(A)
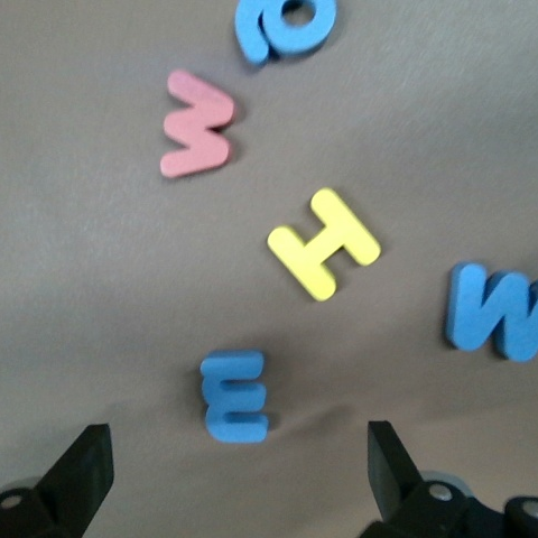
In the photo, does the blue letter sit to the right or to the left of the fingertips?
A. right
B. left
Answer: A.
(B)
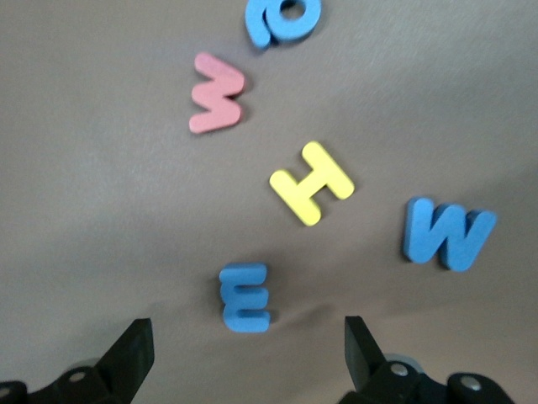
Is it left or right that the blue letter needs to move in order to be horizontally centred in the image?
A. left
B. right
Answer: A.
